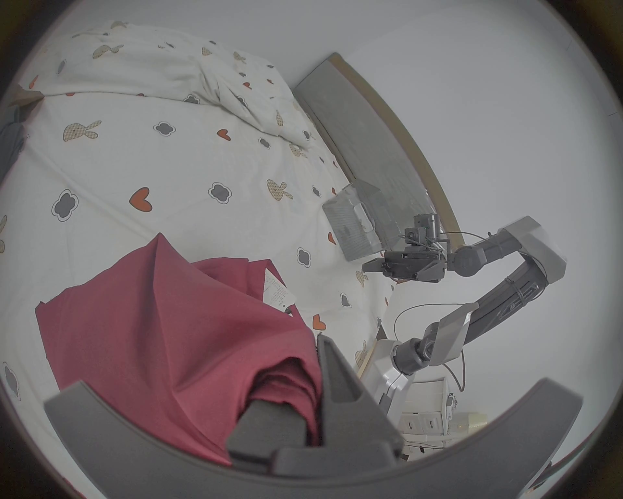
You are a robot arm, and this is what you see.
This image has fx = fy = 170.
Input: Say the depth of point 370,381. (Unit: mm) Just the number.
Output: 329
Input: Say the depth of point 332,144. (Unit: mm) Just the number.
Output: 915
Input: Say the depth of point 442,297. (Unit: mm) Just the number.
Output: 942
Input: Say the depth of point 449,277. (Unit: mm) Just the number.
Output: 897
